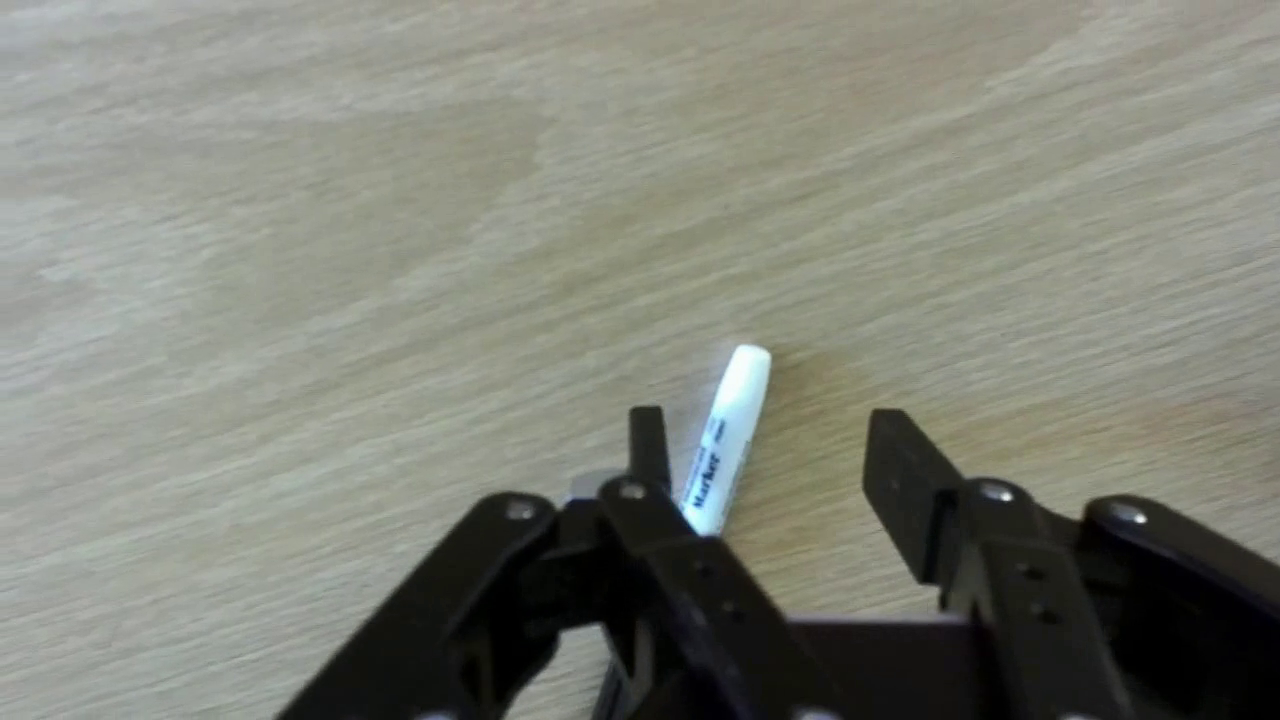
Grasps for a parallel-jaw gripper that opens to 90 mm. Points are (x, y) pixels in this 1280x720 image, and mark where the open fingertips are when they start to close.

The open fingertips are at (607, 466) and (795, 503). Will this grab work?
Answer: Yes

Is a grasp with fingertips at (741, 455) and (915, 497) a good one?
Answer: No

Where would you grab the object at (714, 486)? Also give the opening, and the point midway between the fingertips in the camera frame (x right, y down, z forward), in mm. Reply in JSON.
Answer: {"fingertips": [[660, 410], [786, 436]], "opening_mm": 34, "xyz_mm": [22, 15, 188]}

